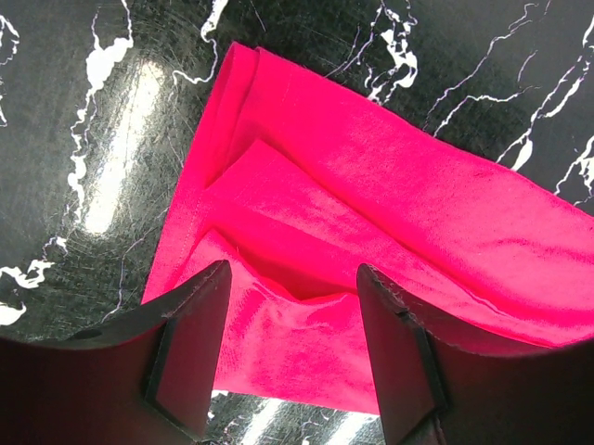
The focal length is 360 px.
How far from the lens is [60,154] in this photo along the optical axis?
177 millimetres

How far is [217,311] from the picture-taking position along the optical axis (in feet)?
0.415

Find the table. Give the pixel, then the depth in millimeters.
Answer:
[74, 111], 170 millimeters

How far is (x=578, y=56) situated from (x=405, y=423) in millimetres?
232

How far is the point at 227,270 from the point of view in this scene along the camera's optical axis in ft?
0.472

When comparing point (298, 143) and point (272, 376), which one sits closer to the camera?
point (298, 143)

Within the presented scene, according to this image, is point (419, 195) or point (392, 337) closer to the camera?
point (392, 337)

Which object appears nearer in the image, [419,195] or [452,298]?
[419,195]

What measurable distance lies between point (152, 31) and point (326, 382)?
25.0cm

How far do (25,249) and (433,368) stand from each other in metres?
0.214

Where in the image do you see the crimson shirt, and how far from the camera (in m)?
(390, 213), 0.218 m

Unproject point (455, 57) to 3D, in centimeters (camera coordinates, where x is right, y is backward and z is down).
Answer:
(8.5, -19.3, -9.1)

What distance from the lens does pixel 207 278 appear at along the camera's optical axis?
4.69 inches

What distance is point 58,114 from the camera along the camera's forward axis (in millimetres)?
169

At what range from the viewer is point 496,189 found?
0.734 feet

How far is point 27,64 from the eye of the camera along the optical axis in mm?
159

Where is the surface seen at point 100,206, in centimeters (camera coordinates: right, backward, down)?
(-10.5, -19.1, -1.0)

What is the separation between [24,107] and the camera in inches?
6.52

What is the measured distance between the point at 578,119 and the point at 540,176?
1.56 inches
